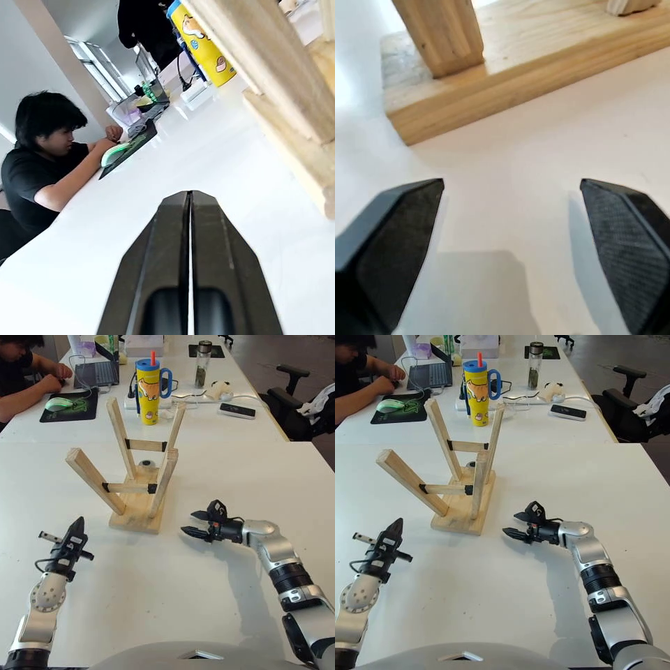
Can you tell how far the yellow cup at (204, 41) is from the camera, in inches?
20.5
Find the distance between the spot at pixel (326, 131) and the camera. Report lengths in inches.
4.7
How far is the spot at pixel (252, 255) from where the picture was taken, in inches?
2.3
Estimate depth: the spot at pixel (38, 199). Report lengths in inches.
30.6
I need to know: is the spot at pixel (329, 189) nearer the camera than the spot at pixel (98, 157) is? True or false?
True
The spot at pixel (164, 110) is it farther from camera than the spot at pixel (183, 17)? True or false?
True
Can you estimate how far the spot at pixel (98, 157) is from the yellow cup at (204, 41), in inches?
22.6
